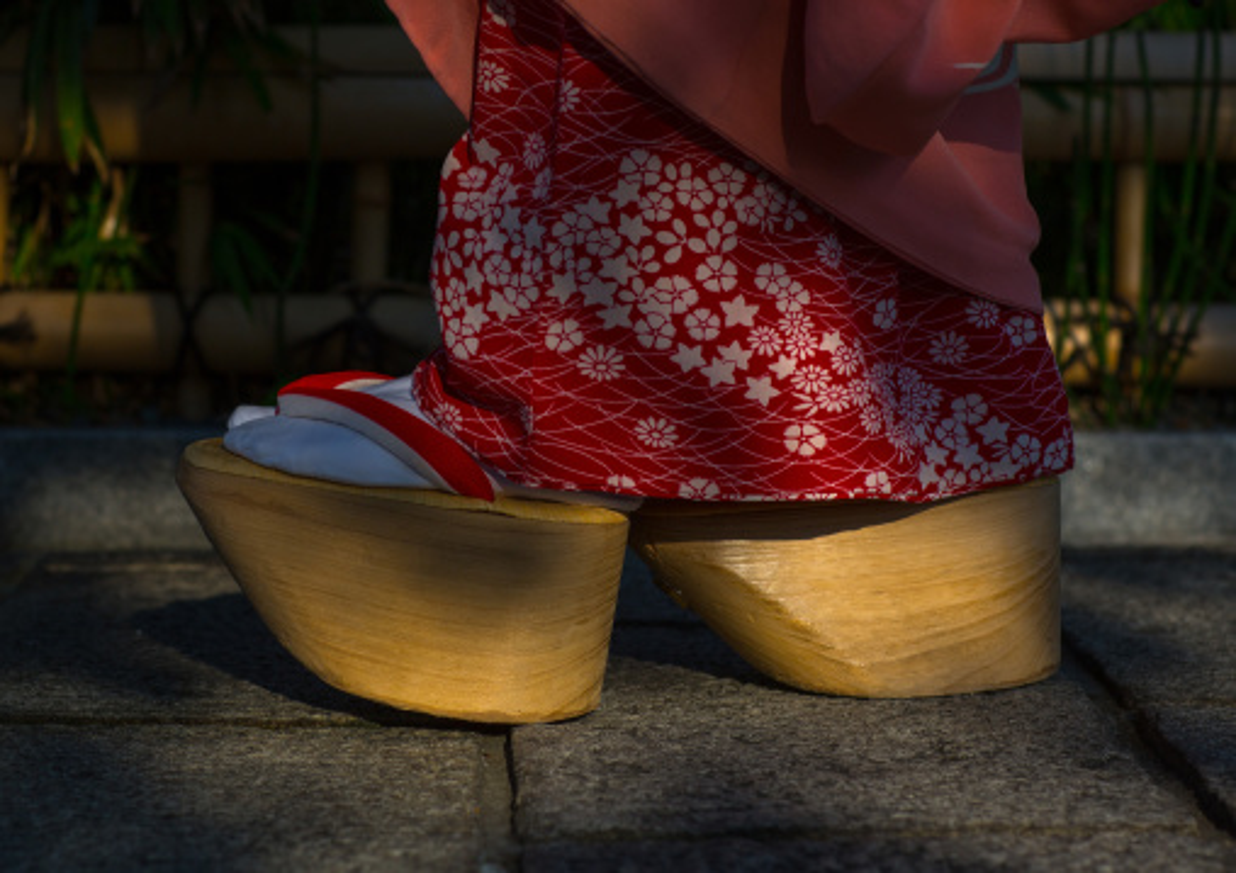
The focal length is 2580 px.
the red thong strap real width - 0.02 m
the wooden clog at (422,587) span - 0.22 m
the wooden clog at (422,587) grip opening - 0.11 m
